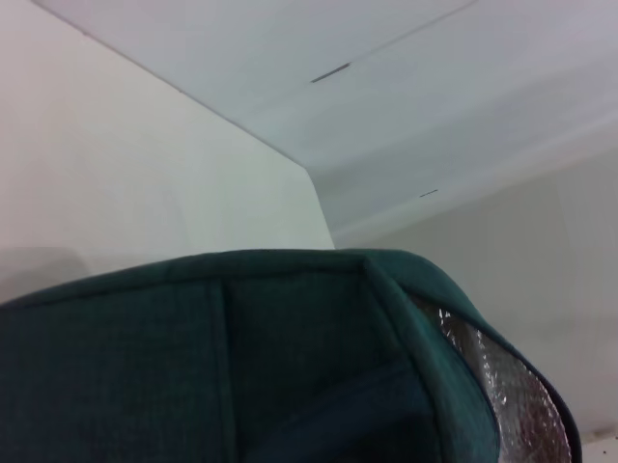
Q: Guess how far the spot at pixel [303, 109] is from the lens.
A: Somewhere near 64.6 cm.
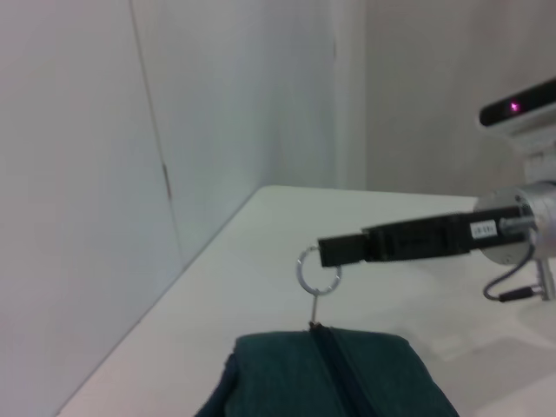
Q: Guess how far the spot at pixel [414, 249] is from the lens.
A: Somewhere near 36.7 cm.
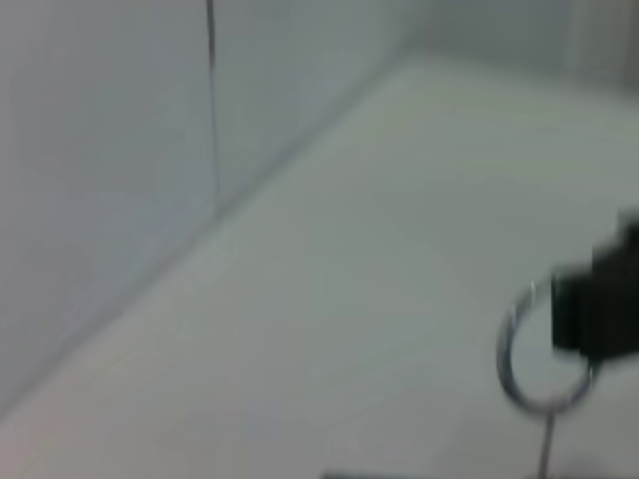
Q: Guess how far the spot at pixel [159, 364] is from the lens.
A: Somewhere near 55.4 cm.
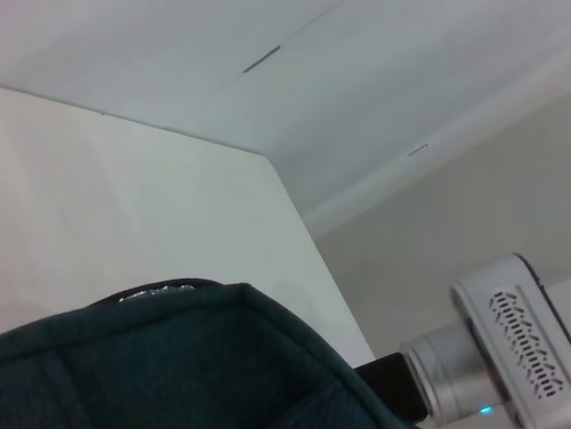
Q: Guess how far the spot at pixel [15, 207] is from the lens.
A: Somewhere near 42.2 cm.
